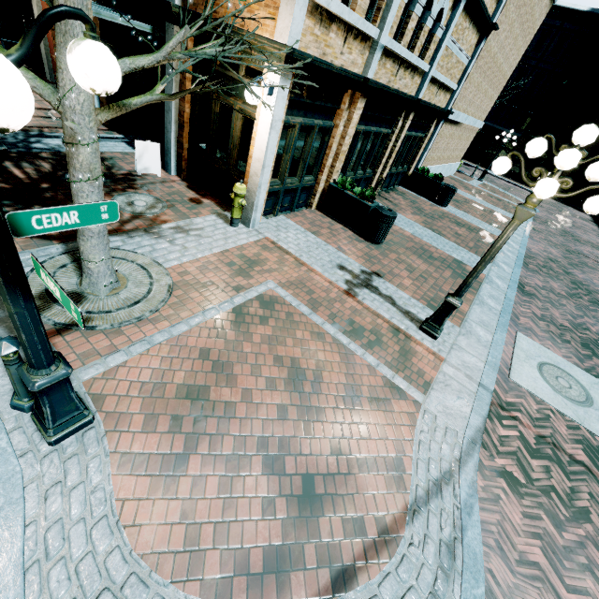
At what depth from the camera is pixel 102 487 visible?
2.69m

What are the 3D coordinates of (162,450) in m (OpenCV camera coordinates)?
(-1.39, 1.54, 3.04)

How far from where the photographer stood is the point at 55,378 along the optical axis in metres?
2.41

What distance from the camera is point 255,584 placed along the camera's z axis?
100 inches

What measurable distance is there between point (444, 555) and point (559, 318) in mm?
8229

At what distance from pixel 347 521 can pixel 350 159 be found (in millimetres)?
9239

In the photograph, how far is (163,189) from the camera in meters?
7.26

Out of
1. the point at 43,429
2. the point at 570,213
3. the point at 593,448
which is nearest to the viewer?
the point at 43,429

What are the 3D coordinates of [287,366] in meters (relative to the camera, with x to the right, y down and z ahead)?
(-0.17, 0.95, 4.25)

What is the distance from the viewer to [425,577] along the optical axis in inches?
114

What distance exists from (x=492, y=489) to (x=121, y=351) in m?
5.03

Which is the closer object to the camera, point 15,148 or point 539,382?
point 539,382

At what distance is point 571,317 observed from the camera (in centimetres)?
877

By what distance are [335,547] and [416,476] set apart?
4.23ft

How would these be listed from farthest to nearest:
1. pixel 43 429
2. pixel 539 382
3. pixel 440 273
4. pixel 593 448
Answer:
pixel 440 273 → pixel 539 382 → pixel 593 448 → pixel 43 429

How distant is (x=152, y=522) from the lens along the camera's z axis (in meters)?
2.65

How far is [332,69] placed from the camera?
6016mm

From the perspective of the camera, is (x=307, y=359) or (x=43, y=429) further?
(x=307, y=359)

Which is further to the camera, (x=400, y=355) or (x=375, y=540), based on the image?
(x=400, y=355)

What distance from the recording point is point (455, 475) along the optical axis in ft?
12.2

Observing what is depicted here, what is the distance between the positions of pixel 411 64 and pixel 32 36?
33.3 feet

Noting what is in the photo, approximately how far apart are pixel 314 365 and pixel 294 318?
38.4 inches

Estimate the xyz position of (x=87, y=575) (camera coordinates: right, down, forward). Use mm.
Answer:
(-1624, 2112, 2295)
